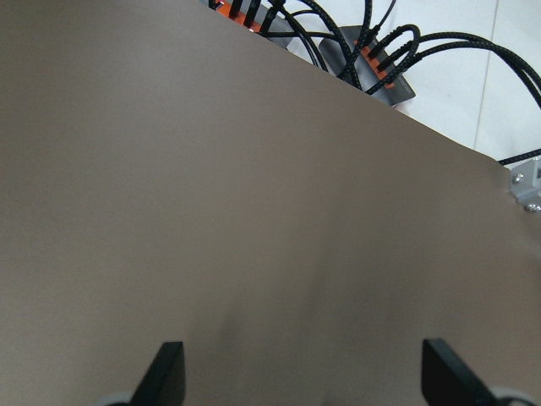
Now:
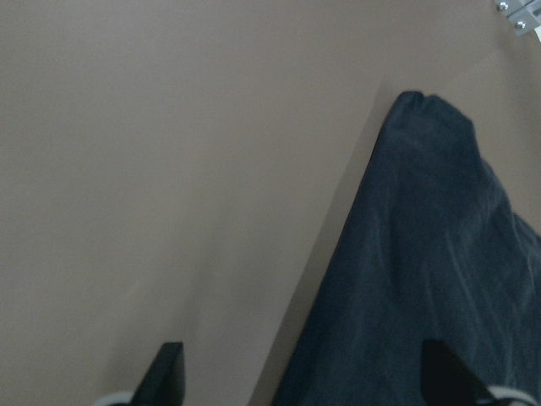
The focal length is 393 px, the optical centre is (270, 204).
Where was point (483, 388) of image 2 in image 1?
on the gripper
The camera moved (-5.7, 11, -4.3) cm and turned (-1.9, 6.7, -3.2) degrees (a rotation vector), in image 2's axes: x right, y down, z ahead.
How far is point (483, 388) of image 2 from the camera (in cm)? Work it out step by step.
In image 1: it moves with the camera, so can't triangulate
Depth by eye ≈ 10.8 cm
